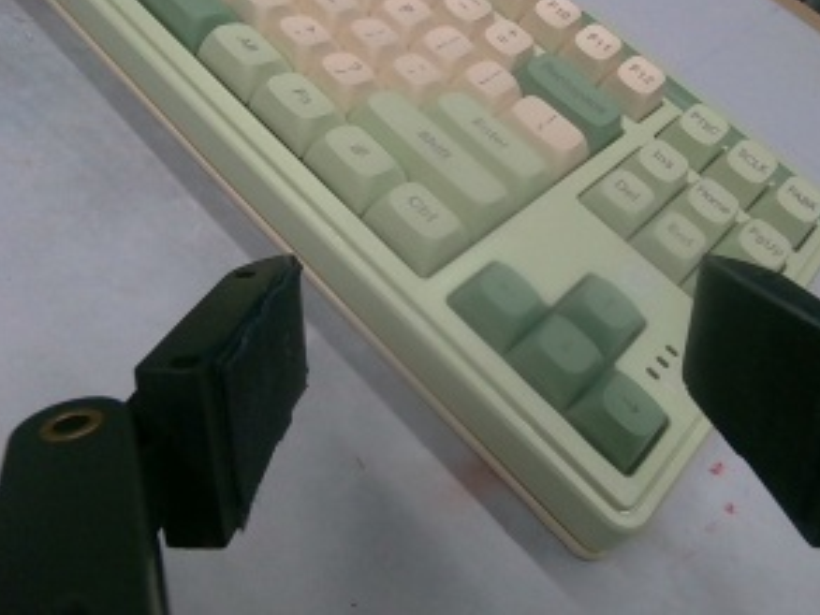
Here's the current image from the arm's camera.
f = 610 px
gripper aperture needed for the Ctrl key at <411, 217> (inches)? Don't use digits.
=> one inch
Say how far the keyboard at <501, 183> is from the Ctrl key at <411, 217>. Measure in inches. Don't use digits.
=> one inch
